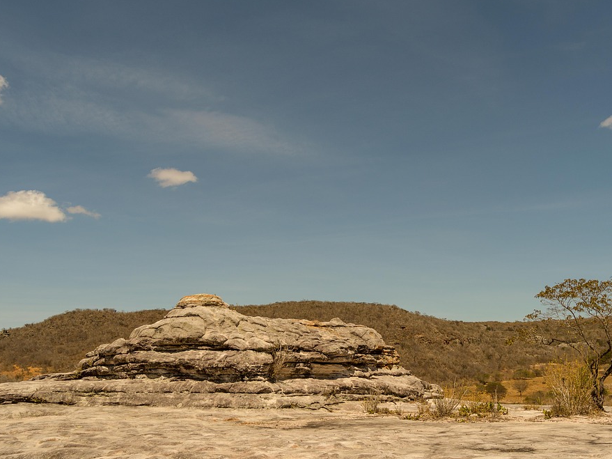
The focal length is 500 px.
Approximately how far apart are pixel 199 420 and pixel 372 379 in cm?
821

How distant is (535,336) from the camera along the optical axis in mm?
18223

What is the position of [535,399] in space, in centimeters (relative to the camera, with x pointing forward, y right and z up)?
(2269, 1099, -821)

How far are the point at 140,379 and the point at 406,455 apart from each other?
11762mm

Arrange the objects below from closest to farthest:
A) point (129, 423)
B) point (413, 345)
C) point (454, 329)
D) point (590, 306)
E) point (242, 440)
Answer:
point (242, 440) < point (129, 423) < point (590, 306) < point (413, 345) < point (454, 329)

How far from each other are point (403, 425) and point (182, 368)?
27.4 ft

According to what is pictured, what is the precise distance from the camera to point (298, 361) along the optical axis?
59.6ft

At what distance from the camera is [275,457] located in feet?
23.8

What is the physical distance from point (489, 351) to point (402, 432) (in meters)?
42.5

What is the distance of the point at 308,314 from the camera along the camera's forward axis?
199ft

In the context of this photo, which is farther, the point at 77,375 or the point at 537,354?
the point at 537,354

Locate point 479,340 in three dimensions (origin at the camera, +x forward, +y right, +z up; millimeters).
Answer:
(52861, 19090, -12395)

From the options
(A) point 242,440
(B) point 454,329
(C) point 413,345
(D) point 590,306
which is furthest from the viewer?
(B) point 454,329

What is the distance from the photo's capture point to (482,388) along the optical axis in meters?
30.0

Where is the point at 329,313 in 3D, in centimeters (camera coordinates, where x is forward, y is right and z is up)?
(6041, 297, -1041)

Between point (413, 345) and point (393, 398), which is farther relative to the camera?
point (413, 345)

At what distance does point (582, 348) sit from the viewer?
15.8m

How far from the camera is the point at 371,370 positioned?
1964 centimetres

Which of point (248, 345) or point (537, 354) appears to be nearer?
point (248, 345)

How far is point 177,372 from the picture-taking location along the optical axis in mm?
16928

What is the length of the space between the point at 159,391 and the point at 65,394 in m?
2.59

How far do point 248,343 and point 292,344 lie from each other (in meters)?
1.70

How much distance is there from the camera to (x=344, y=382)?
17609 millimetres
